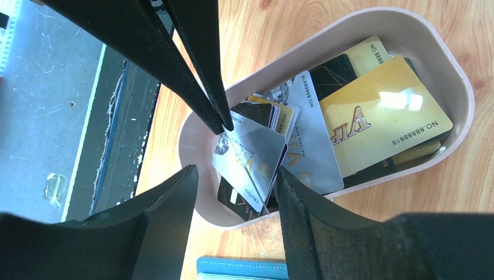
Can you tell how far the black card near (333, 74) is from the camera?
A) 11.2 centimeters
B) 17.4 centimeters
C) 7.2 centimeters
B)
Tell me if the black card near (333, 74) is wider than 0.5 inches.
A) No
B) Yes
B)
